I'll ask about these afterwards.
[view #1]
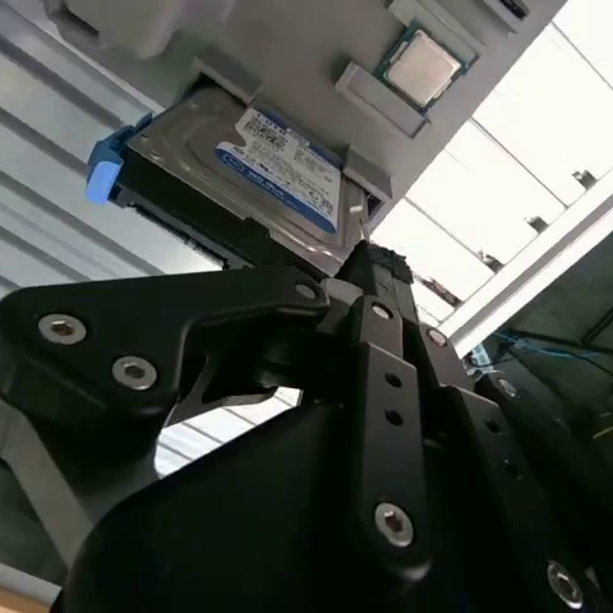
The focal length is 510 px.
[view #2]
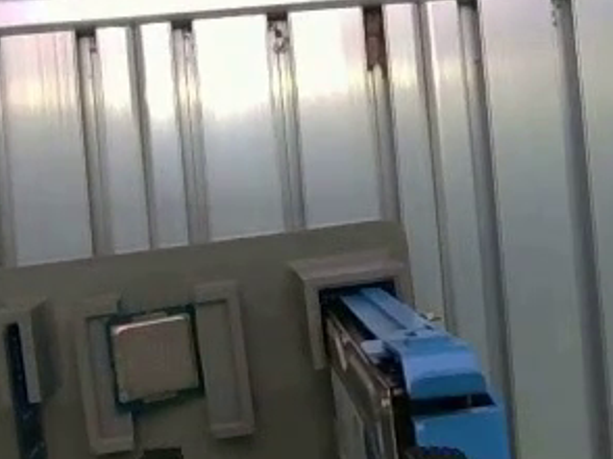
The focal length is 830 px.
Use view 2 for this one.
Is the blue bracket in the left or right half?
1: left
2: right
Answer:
2
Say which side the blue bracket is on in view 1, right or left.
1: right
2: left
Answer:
2
